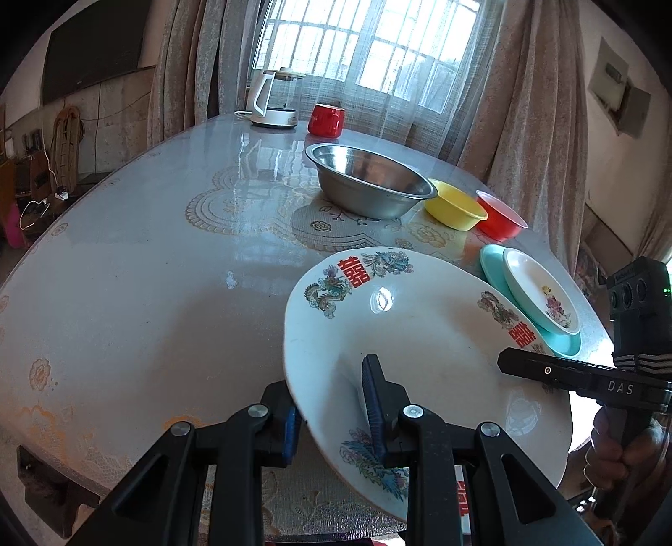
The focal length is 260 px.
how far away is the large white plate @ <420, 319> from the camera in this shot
7 inches

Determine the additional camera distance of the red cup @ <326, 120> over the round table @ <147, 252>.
15 inches

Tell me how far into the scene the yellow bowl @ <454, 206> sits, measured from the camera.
13 inches

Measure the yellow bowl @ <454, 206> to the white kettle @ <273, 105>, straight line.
22 inches

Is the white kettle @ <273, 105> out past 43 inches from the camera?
no

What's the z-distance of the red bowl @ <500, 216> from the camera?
14 inches

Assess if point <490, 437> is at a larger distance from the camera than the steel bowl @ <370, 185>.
no

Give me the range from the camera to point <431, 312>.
7 inches

